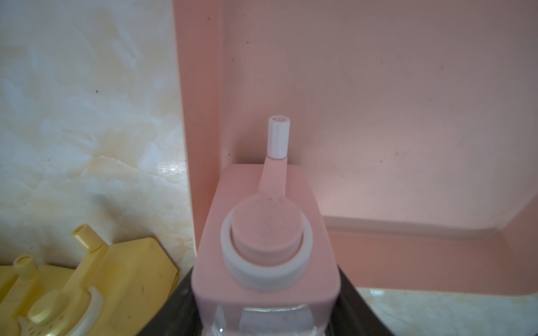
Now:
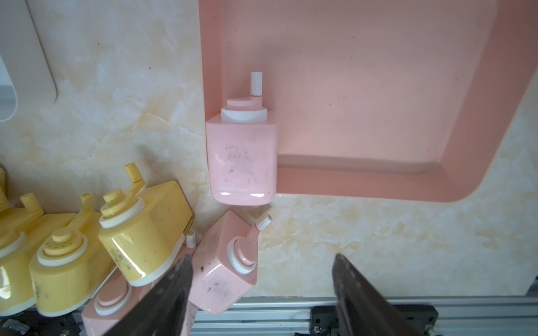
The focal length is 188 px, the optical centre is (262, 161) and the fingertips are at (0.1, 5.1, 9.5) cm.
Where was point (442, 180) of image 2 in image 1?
[503, 256]
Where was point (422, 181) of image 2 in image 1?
[475, 253]
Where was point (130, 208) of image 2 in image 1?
[77, 323]
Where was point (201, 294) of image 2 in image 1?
out of view
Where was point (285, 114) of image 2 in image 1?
[313, 169]
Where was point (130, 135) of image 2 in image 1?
[79, 182]
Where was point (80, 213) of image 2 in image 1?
[20, 281]
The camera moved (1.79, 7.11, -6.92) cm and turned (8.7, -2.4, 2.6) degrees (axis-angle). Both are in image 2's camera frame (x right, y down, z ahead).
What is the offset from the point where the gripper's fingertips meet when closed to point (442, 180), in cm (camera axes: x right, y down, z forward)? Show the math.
In image 1: (503, 256)
Lens distortion: small
With the camera's turn undone = (503, 256) rotated by (-8.7, 2.4, -2.6) degrees = (556, 289)
Disparity in x = 556 - 442 = 114 px
Pixels from centre = 556 - 262 = 294 px
Depth = (focal length * move right - pixels from centre * move ahead) / disparity = (188 * 1.79 - 294 * (-6.92)) / 114 = (336.52 - (-2034.48)) / 114 = 2371 / 114 = 20.8 cm
Right of the camera = (x - centre x) * depth / focal length = (442 - 262) * 20.8 / 188 = 19.9 cm
Down from the camera = (y - centre y) * depth / focal length = (180 - 161) * 20.8 / 188 = 2.1 cm
From the fingertips = (right, down, depth) - fingertips = (19.9, 2.1, 20.8) - (0.1, 5.1, 9.5) = (19.8, -3.0, 11.3) cm
Between the fingers? no
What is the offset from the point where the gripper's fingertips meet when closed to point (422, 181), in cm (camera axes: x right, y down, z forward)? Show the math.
In image 1: (475, 253)
Lens distortion: small
With the camera's turn undone = (475, 253) rotated by (-8.7, 2.4, -2.6) degrees = (521, 286)
Disparity in y = 286 - 181 = 105 px
Pixels from centre = 286 - 161 = 125 px
Depth = (focal length * move down - pixels from centre * move ahead) / disparity = (188 * 7.11 - 125 * (-6.92)) / 105 = (1336.68 - (-865)) / 105 = 2201.68 / 105 = 21.0 cm
Right of the camera ~ 17.8 cm
Down from the camera ~ 2.1 cm
From the fingertips = (right, down, depth) - fingertips = (17.8, 2.1, 21.0) - (0.1, 5.1, 9.5) = (17.7, -3.0, 11.5) cm
Between the fingers? no
